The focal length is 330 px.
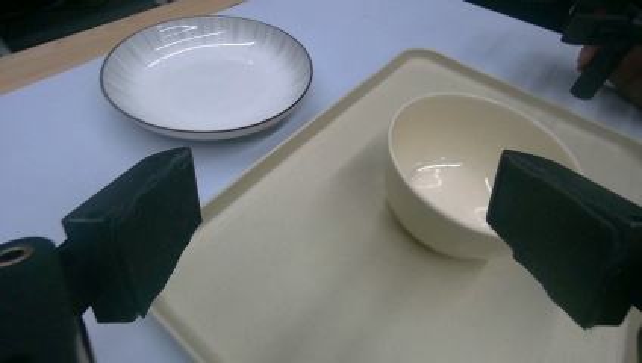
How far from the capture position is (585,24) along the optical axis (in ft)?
0.88

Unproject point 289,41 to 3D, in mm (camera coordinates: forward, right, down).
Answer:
(333, -32, -142)

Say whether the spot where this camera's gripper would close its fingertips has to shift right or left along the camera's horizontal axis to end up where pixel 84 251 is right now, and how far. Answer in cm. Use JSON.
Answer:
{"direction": "left", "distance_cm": 4.6}

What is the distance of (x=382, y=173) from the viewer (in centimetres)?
27.1

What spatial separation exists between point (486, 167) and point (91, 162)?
30.9 cm

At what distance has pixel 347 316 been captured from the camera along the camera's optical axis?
0.644 ft

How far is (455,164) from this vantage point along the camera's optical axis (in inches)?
10.67

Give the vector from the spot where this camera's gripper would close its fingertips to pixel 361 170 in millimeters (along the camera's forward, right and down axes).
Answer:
(163, 28, -5)

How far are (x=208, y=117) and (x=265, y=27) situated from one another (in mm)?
124

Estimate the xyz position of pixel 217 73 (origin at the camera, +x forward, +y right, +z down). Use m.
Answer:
(0.332, -0.105, -0.110)

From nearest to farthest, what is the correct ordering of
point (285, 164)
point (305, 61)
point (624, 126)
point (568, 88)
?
point (285, 164) < point (305, 61) < point (624, 126) < point (568, 88)

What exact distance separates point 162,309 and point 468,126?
0.24 metres

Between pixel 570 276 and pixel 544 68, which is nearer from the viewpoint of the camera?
pixel 570 276

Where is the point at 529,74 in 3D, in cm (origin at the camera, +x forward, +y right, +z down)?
(39.2, 25.0, -12.9)

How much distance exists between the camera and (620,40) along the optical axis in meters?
0.27

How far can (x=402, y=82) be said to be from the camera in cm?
35.5

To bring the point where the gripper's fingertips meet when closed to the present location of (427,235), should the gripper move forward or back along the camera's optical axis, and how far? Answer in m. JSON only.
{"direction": "forward", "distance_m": 0.094}

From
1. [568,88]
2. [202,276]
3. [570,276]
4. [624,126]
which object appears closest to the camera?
[570,276]

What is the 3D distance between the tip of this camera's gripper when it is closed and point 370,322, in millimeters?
127

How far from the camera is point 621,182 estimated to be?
0.29 meters

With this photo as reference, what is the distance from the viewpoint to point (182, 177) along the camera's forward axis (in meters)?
0.08

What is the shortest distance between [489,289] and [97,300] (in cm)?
22.3

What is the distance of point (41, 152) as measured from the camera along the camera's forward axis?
0.25 metres

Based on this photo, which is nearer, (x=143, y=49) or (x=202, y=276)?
(x=202, y=276)

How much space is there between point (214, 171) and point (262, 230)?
0.07 meters

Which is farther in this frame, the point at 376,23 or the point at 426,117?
the point at 376,23

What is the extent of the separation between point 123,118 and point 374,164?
222mm
